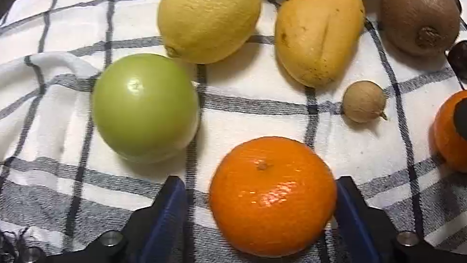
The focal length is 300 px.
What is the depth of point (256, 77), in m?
0.165
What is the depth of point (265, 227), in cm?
9.0
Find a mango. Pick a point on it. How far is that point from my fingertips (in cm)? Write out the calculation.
Where the fingertips would meet: pixel (258, 183), depth ≈ 13.1 cm
Mango: pixel (319, 25), depth ≈ 15.0 cm
Ahead = object depth − fingertip depth = 15.0 − 13.1 = 1.9 cm
Right of the fingertips ≈ 3.2 cm
Down from the fingertips ≈ -7.7 cm
Total distance = √(ahead² + right² + down²) = √(1.9² + 3.2² + (-7.7)²) = 8.6 cm
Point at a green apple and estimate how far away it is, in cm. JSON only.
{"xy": [143, 97], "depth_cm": 10.6}
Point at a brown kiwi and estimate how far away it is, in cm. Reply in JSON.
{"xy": [418, 12], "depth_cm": 15.3}
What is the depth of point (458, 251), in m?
0.117
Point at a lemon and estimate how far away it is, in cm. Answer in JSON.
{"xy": [210, 5], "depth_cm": 13.4}
